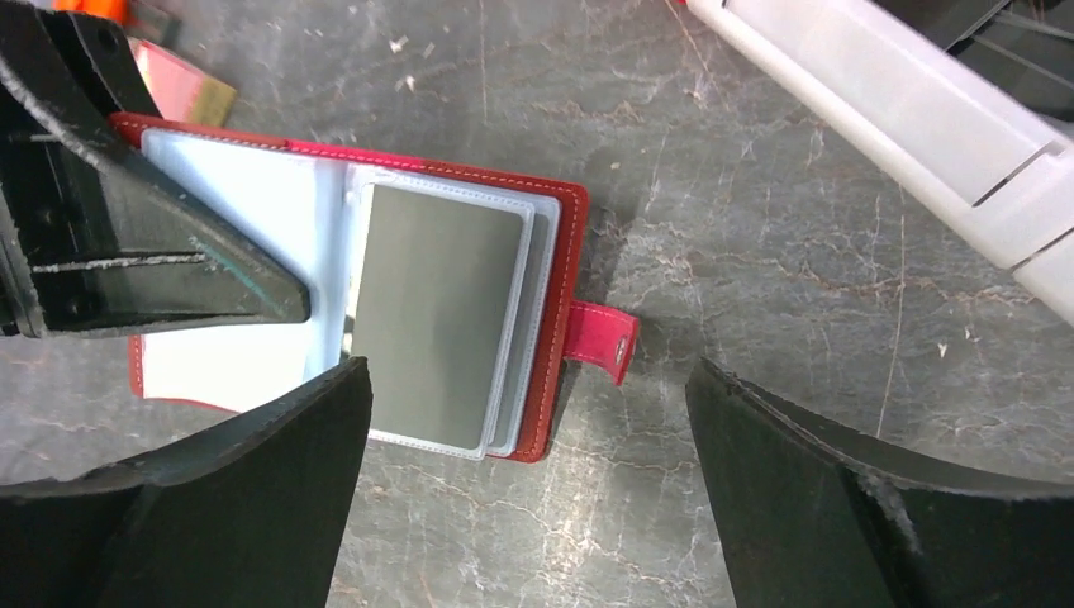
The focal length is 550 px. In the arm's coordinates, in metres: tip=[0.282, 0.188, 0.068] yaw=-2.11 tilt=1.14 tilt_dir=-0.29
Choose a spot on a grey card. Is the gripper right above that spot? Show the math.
Grey card: at (441, 241)
Where the gripper would land: (606, 377)
Offset right in the picture: about -0.035 m
Offset up in the picture: about 0.042 m
Picture right, in the arm's axes = (cos(yaw), sin(yaw)) = (cos(-2.11), sin(-2.11)) = (-0.513, -0.858)
Picture up, in the arm's axes = (-sin(yaw), cos(yaw)) = (0.858, -0.513)
Move = offset right * picture right + offset up * picture up = -0.035 * (-0.513, -0.858) + 0.042 * (0.858, -0.513) = (0.054, 0.008) m
New position = tip + move = (0.282, 0.188) + (0.054, 0.008) = (0.336, 0.196) m
Distance to move = sqrt(0.054^2 + 0.008^2) = 0.055 m
Lined up (within 0.02 m)? 0.055 >= 0.02, so no
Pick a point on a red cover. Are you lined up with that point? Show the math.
Red cover: at (594, 341)
Where the gripper would land: (606, 377)
Offset right in the picture: about 0.001 m
Offset up in the picture: about 0.011 m
Picture right, in the arm's axes = (cos(yaw), sin(yaw)) = (cos(-2.11), sin(-2.11)) = (-0.513, -0.858)
Picture up, in the arm's axes = (-sin(yaw), cos(yaw)) = (0.858, -0.513)
Move = offset right * picture right + offset up * picture up = 0.001 * (-0.513, -0.858) + 0.011 * (0.858, -0.513) = (0.009, -0.007) m
New position = tip + move = (0.282, 0.188) + (0.009, -0.007) = (0.291, 0.181) m
Distance to move = sqrt(0.009^2 + (-0.007)^2) = 0.011 m
Lined up (within 0.02 m)? 0.011 < 0.02, so yes
